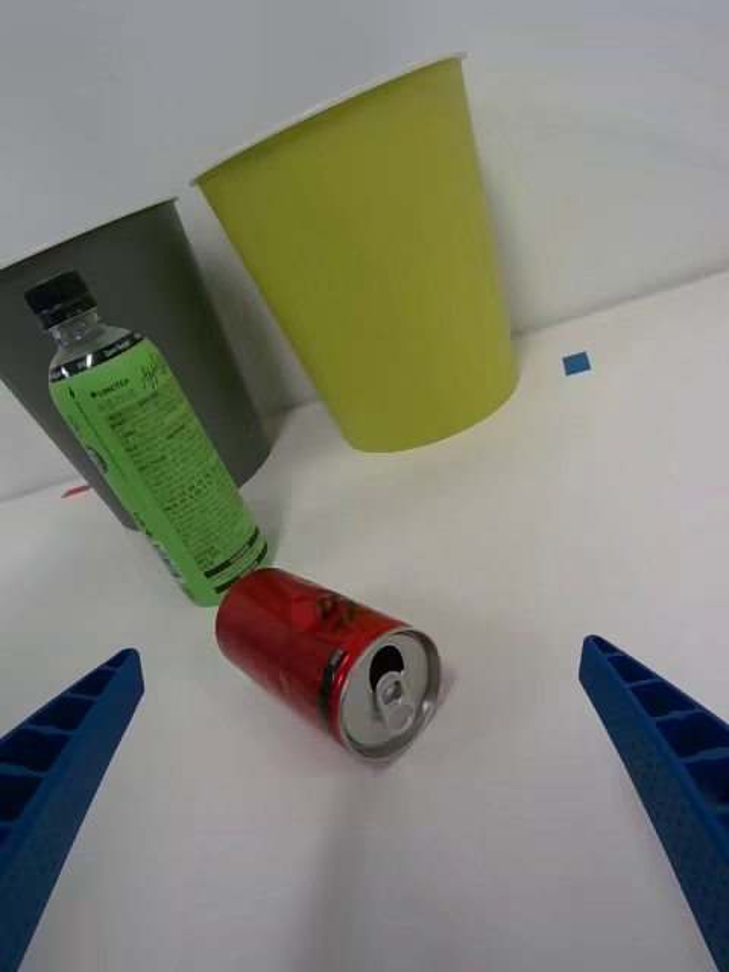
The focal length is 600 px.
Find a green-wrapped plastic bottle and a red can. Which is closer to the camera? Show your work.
Green-wrapped plastic bottle: at (145, 448), depth ≈ 32.6 cm
Red can: at (325, 656), depth ≈ 22.5 cm
Depths: 22.5 < 32.6
Closer: red can
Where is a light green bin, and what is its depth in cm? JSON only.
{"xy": [381, 261], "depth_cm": 38.3}
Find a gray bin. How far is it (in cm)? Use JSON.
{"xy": [179, 304], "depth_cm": 46.0}
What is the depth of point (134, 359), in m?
0.317
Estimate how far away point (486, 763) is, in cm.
22.0
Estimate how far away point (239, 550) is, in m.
0.371
